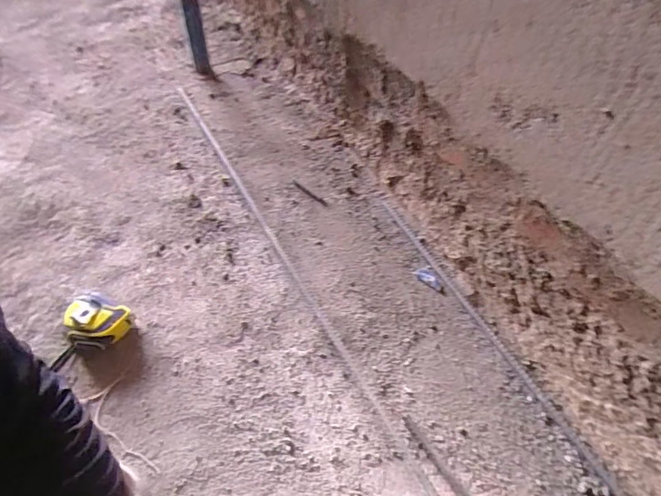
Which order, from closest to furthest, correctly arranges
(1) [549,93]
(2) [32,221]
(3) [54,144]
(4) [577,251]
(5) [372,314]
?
(1) [549,93], (4) [577,251], (5) [372,314], (2) [32,221], (3) [54,144]

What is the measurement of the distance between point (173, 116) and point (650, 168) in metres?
0.855

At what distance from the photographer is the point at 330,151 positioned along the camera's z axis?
89.6cm

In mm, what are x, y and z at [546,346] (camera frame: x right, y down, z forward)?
(278, 127, 593)

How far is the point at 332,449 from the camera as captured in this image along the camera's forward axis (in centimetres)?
53.9

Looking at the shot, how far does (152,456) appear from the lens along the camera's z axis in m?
0.530

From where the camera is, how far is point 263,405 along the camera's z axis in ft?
1.869

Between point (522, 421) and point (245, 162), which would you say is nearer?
point (522, 421)

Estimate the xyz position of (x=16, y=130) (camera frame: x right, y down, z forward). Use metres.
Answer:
(-0.645, -0.242, 0.946)

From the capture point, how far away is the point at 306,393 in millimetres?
584

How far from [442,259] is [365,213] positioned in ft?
0.507

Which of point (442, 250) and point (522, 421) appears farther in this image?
point (442, 250)

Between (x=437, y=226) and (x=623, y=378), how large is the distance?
322mm

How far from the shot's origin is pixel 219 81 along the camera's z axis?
41.53 inches

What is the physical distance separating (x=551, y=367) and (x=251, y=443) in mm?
389

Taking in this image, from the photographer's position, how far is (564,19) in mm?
402

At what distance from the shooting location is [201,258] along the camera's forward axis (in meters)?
0.716

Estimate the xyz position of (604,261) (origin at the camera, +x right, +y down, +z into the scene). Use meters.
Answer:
(0.274, 0.014, 0.459)

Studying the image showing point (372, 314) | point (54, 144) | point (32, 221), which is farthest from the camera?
point (54, 144)

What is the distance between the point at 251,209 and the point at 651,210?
1.872ft

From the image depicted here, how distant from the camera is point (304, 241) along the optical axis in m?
0.743

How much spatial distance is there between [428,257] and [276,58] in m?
0.659

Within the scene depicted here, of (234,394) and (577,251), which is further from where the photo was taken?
(234,394)
